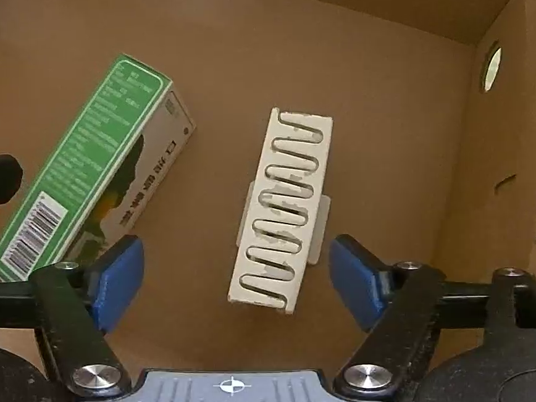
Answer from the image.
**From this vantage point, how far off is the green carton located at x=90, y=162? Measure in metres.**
The green carton located at x=90, y=162 lies at roughly 0.189 metres from the camera.

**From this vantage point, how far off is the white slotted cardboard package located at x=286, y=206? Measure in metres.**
The white slotted cardboard package located at x=286, y=206 lies at roughly 0.188 metres from the camera.

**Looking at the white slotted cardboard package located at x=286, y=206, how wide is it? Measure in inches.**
A gripper closing on the white slotted cardboard package located at x=286, y=206 needs an opening of about 1.2 inches.

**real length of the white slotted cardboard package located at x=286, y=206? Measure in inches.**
The longest side of the white slotted cardboard package located at x=286, y=206 is approximately 3.2 inches.

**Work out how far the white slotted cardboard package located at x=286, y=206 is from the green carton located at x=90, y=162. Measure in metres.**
The Euclidean distance from the white slotted cardboard package located at x=286, y=206 to the green carton located at x=90, y=162 measures 0.084 metres.

